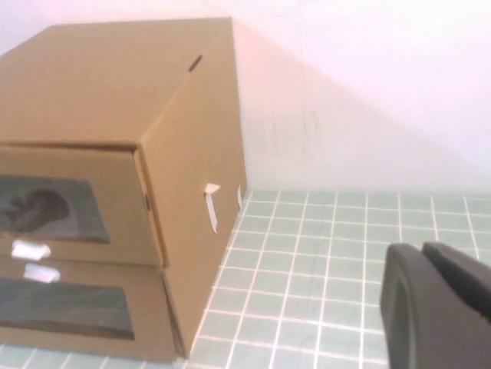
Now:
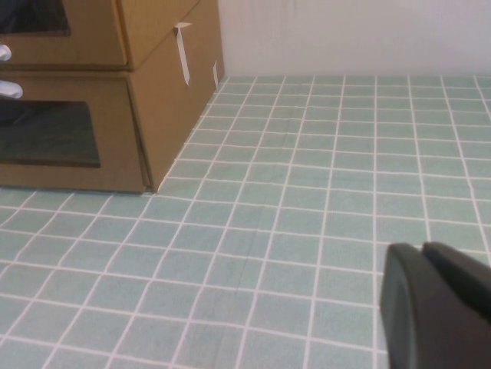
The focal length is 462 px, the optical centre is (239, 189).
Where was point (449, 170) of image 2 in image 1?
hidden
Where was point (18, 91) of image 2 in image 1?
[56, 275]
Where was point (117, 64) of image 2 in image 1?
[154, 264]
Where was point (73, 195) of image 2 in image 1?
[107, 361]
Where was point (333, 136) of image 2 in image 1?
[360, 282]
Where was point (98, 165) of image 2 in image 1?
[132, 338]
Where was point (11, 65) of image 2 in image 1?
[52, 258]
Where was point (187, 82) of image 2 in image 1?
[215, 229]
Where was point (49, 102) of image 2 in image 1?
[86, 285]
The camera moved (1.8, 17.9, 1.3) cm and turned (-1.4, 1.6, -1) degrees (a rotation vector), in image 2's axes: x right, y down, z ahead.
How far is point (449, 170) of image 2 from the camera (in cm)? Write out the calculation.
Match in image 1: hidden, so can't triangulate
Depth by eye ≈ 52.2 cm
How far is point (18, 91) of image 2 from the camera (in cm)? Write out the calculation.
Match in image 1: (56, 275)
Lens distortion: small
Without the rotation = (56, 275) rotated by (1.4, -1.6, 1) degrees = (40, 261)
Disparity in y = 261 - 91 = 170 px
Pixels from centre = 261 - 189 = 72 px
Depth = (focal length × move down - pixels from centre × move ahead) / disparity = (462 × 17.9 - 72 × 1.3) / 170 = (8269.8 - 93.6) / 170 = 8176.2 / 170 = 48.1 cm
